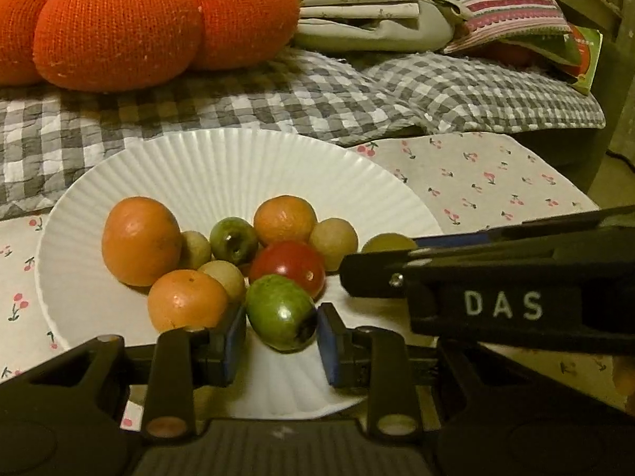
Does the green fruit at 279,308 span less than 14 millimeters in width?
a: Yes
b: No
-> b
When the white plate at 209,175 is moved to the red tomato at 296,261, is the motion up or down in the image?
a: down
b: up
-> a
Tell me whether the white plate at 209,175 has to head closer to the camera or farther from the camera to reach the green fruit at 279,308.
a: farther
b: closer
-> b
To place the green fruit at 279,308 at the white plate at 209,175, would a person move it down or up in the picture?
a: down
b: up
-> b
